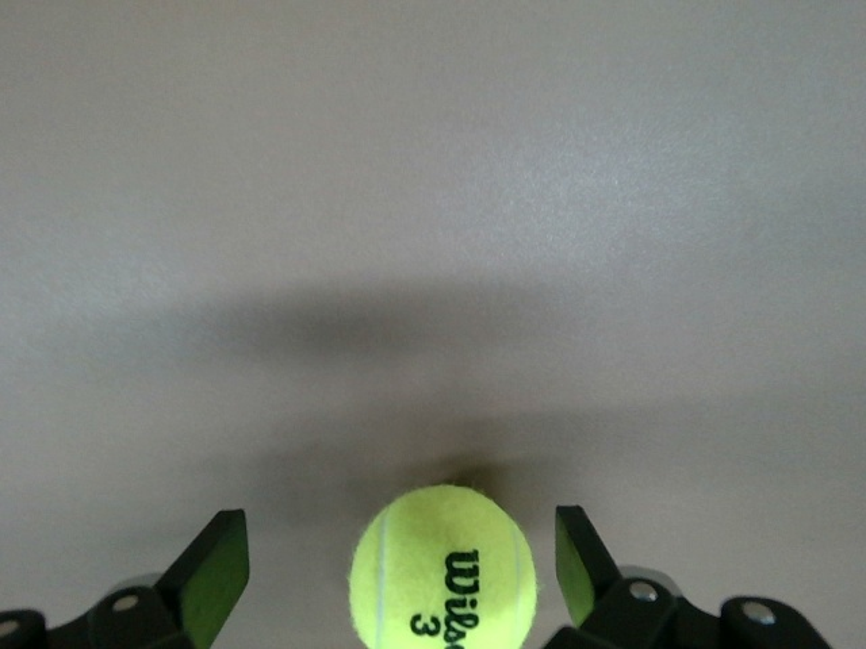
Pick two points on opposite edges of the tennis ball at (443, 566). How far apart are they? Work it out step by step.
Real size ≈ 6.1 cm
Edges: (352, 566), (533, 566)
Size in the image = 533 - 352 = 181 px
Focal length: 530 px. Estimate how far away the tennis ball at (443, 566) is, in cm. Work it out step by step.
Depth = focal length × real size / size in the image = 530 × 6.1 / 181 = 17.9 cm
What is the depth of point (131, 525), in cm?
23.0
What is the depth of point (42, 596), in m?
0.24
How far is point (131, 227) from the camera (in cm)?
21.4
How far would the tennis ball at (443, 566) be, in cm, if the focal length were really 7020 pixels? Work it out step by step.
Depth = focal length × real size / size in the image = 7020 × 6.1 / 181 = 236.6 cm
